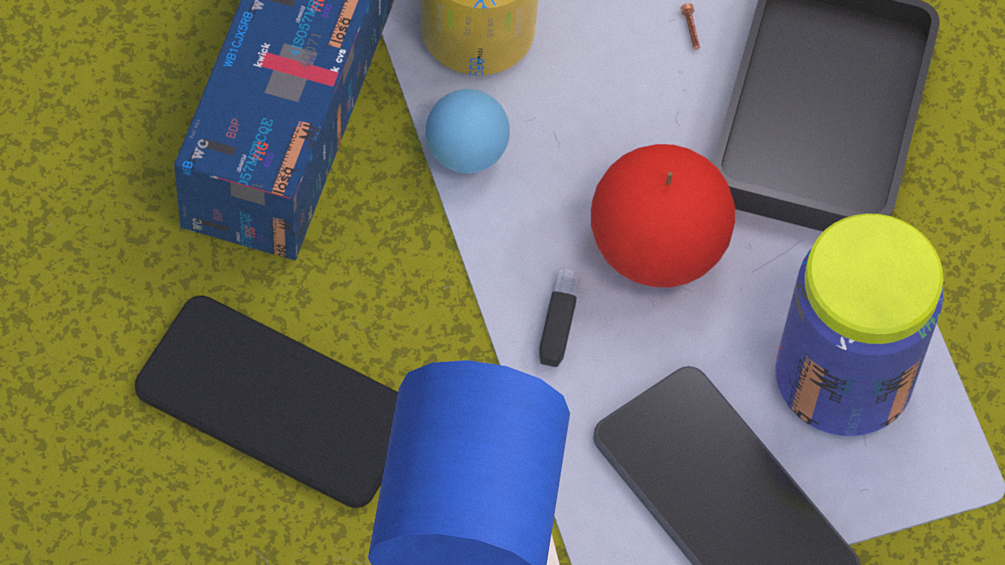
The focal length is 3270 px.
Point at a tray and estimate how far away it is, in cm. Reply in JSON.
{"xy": [825, 107], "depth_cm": 182.7}
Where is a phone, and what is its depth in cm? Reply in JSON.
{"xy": [272, 399], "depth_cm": 172.7}
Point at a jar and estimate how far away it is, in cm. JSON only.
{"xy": [859, 324], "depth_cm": 163.0}
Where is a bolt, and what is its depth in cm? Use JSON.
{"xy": [688, 13], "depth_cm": 185.0}
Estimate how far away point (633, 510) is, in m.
1.71
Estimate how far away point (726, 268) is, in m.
1.78
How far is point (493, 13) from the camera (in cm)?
176.9
